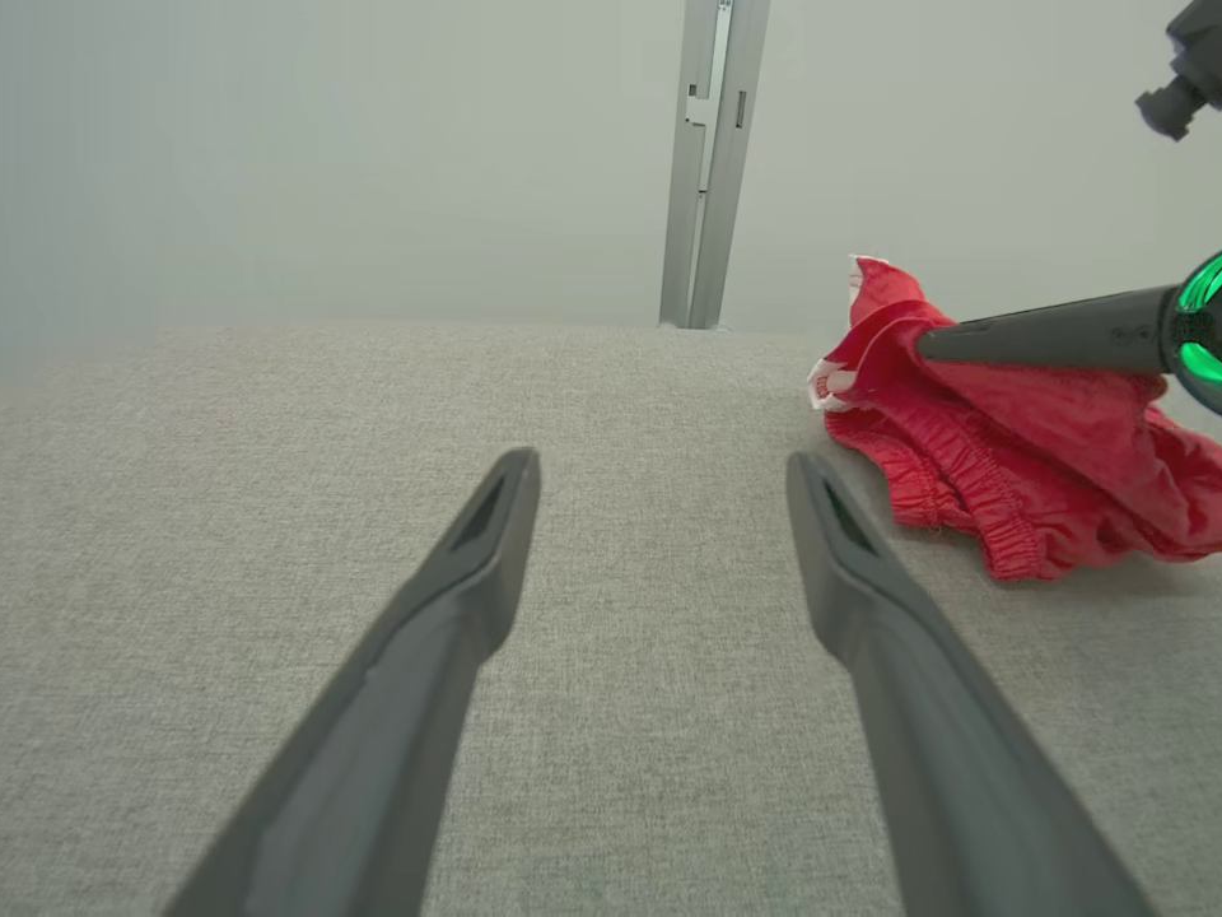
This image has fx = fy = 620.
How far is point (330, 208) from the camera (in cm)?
67.6
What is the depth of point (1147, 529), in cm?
23.4
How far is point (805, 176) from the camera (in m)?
0.692
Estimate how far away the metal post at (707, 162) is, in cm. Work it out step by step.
Physical span ≈ 7.9 cm
Opposite edges: (673, 159), (744, 166)
Span in the image = √((744 − 673)² + (166 − 159)²) = 71 px
Distance = focal length × physical span / span in the image = 620 × 7.9 / 71 = 69.0 cm
